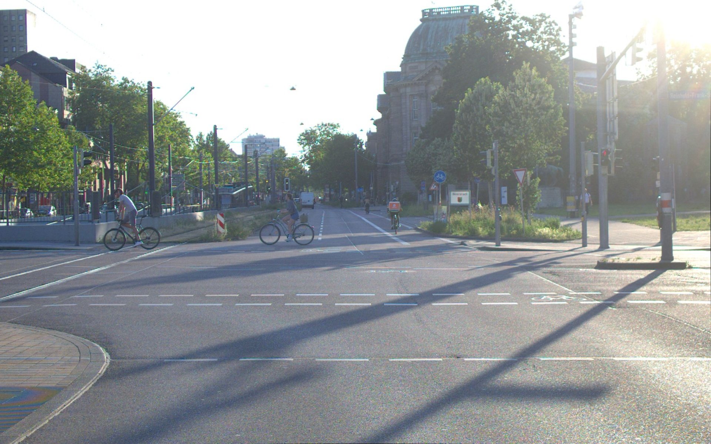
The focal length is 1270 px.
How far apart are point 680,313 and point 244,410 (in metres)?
8.91

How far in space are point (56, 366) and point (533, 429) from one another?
482 centimetres

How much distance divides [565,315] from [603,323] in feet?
3.32

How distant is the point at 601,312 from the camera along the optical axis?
16.9 m

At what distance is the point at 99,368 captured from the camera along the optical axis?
451 inches

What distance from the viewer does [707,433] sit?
842 cm

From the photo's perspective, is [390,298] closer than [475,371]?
No

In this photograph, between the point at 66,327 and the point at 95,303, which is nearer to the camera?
the point at 66,327

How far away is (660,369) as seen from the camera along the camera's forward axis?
11401 millimetres

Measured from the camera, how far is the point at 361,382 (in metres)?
10.6

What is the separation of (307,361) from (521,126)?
44293 millimetres

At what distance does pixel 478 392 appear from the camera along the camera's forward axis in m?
10.1

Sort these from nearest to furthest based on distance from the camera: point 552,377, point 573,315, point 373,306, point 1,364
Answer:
1. point 552,377
2. point 1,364
3. point 573,315
4. point 373,306

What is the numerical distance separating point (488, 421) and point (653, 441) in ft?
3.93

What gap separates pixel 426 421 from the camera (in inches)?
346

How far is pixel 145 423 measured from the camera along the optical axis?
28.4 feet

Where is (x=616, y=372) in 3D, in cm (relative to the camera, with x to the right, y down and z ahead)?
(233, 136, 1123)

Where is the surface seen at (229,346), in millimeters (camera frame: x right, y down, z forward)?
(-1274, 1325, 13065)

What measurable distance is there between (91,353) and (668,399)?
5617 mm

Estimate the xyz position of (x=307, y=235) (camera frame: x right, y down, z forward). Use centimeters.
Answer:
(-153, 60, 4284)

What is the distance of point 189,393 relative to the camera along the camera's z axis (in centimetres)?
1007

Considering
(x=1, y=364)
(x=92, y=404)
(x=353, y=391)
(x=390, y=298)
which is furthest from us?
(x=390, y=298)

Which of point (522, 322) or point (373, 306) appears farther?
point (373, 306)
